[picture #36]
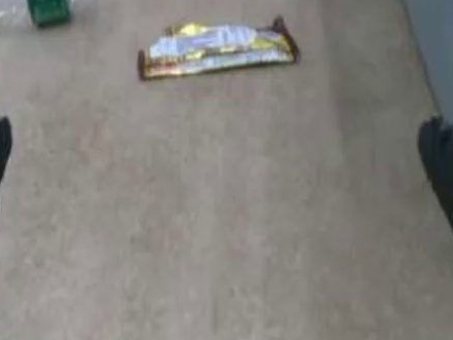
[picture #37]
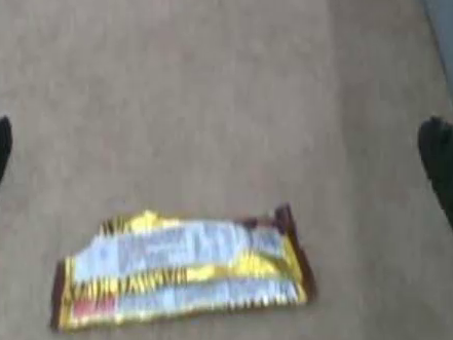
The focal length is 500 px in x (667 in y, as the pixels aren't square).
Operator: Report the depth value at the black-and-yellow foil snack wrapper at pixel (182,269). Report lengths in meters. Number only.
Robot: 0.409
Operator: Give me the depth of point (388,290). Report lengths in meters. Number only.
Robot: 0.421
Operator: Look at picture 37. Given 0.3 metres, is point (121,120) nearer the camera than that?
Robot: no
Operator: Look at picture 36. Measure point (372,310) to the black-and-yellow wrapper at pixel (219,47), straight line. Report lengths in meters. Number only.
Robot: 0.331
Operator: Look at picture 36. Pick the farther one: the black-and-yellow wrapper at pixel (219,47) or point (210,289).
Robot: black-and-yellow wrapper at pixel (219,47)
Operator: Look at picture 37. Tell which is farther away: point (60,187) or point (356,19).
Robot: point (356,19)
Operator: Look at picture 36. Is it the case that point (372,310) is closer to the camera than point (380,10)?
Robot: yes
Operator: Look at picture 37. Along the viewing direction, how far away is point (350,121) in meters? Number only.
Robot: 0.537
